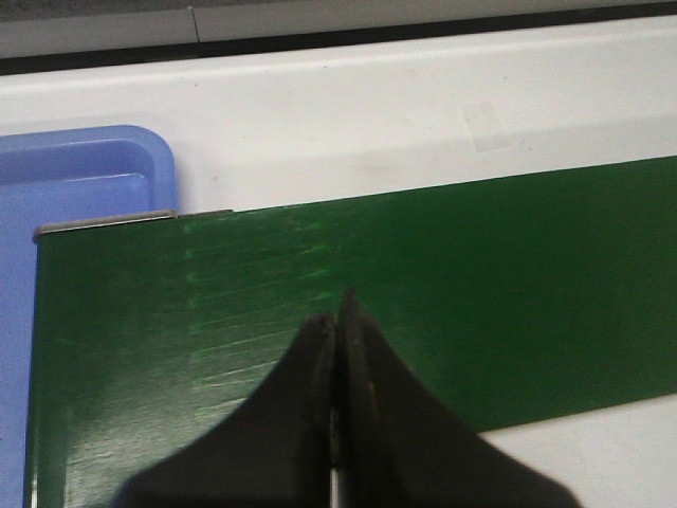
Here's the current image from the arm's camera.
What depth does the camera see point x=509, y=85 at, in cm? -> 45.7 cm.
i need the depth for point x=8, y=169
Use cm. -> 36.4 cm.
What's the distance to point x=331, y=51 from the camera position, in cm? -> 46.0 cm.
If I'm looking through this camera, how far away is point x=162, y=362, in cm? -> 27.5 cm.
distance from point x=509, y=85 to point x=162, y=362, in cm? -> 36.2 cm.
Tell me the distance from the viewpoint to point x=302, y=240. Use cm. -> 31.0 cm.
